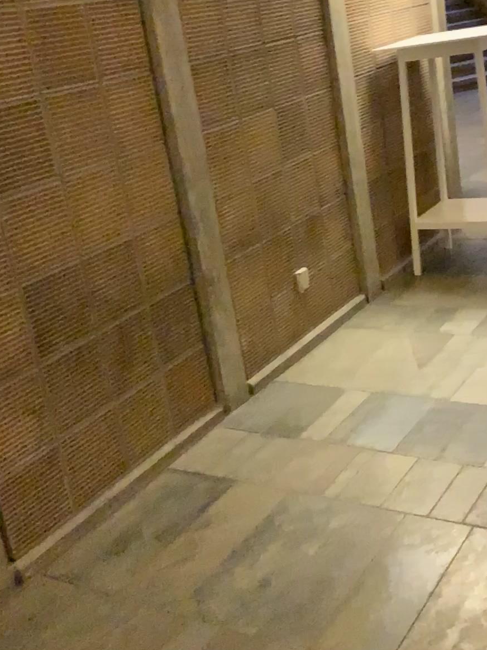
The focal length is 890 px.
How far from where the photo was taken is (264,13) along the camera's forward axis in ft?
11.7

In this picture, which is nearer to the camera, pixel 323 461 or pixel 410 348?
pixel 323 461

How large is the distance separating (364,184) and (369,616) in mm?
2501

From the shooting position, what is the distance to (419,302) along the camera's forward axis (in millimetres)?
4231

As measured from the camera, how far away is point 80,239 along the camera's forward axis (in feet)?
9.20

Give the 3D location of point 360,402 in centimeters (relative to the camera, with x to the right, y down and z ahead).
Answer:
(44, 29, 336)

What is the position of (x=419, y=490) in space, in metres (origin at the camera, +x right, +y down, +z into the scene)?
(0.53, 0.50, 2.71)

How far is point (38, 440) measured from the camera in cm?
272

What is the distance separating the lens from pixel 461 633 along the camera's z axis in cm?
212

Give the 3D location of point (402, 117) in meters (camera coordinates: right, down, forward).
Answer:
(0.85, -1.10, 4.66)

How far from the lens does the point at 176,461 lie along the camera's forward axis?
3.17 m

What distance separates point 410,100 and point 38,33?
2685 mm

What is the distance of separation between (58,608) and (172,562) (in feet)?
1.08

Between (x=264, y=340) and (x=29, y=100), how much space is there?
4.99 ft

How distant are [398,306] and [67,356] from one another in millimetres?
1922

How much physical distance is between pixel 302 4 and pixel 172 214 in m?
1.29

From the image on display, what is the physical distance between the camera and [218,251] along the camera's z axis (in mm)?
3382

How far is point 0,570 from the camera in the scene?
2.62m

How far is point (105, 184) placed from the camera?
2.88 meters
